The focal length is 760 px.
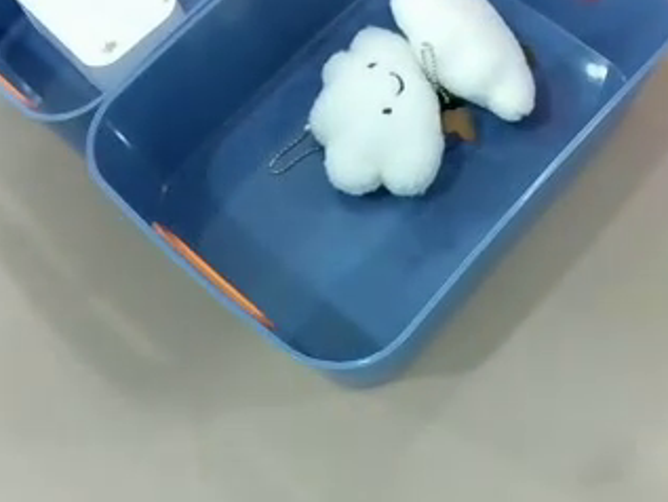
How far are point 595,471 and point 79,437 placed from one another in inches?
11.59

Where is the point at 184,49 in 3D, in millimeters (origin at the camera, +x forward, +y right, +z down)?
(400, -81, -110)

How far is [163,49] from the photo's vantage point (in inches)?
15.33

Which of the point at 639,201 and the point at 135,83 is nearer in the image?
the point at 135,83

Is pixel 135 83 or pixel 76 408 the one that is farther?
pixel 76 408

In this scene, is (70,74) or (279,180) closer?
(279,180)

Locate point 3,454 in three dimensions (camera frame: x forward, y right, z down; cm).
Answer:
(42.6, -20.5, 11.7)

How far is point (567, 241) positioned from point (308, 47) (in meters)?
0.204

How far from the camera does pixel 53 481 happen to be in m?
0.415

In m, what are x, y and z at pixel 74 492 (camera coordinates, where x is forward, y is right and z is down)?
(0.411, -0.153, 0.136)

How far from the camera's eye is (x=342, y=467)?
0.397 m

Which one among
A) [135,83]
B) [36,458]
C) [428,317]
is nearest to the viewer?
[428,317]

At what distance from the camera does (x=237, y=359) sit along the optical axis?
425 mm

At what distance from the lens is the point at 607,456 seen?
1.244 feet

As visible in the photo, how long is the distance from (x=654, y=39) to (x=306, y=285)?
23.9 cm

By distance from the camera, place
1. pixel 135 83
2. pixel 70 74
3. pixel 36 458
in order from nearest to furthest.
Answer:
pixel 135 83 < pixel 36 458 < pixel 70 74

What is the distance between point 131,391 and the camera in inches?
16.83

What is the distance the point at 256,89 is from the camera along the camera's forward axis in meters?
0.473

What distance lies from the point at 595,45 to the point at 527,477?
26.5 centimetres

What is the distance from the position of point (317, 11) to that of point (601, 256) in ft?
0.755

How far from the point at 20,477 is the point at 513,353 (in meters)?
0.299

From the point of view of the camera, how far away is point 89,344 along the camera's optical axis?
1.448 ft

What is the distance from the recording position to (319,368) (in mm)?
321
